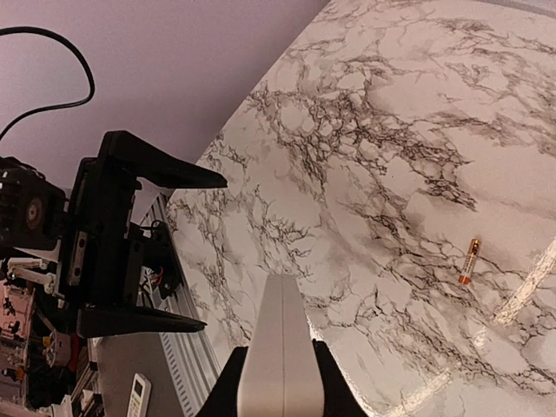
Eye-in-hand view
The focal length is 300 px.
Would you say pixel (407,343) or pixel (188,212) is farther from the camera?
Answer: Pixel (188,212).
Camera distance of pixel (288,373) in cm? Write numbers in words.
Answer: Six centimetres.
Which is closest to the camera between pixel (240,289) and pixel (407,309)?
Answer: Pixel (407,309).
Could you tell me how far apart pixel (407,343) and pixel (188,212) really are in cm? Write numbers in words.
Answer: Fifty-one centimetres.
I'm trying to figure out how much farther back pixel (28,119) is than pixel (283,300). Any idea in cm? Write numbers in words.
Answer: Thirty-eight centimetres.
